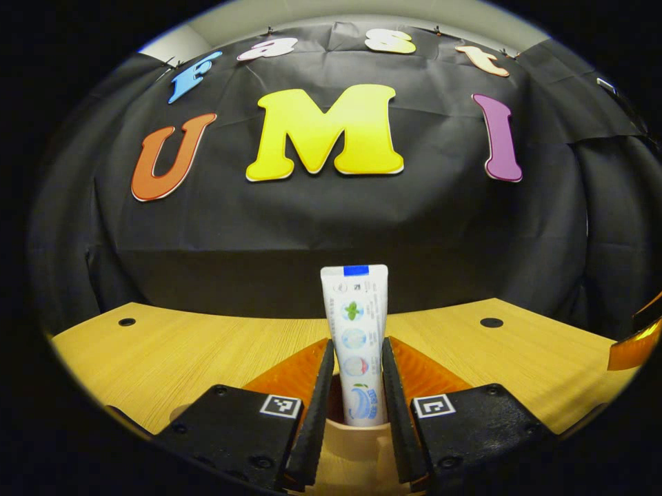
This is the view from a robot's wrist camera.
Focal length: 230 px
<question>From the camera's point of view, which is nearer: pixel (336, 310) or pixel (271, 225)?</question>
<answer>That's pixel (336, 310).</answer>
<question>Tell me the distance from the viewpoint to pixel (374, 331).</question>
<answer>Roughly 0.134 metres from the viewpoint.</answer>
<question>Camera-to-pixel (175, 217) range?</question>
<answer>Pixel (175, 217) sits about 0.439 metres away.</answer>
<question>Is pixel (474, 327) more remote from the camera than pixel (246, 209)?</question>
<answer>no</answer>
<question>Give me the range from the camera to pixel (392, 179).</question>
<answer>It's about 0.439 metres away.</answer>
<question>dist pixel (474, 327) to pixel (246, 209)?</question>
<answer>Best guess: 0.527 metres.</answer>
